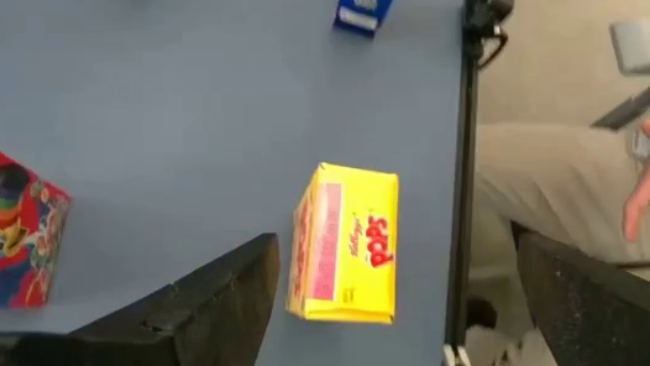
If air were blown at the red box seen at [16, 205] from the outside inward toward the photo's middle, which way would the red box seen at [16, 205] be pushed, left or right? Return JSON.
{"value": "right"}
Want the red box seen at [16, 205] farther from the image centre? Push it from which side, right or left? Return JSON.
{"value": "right"}
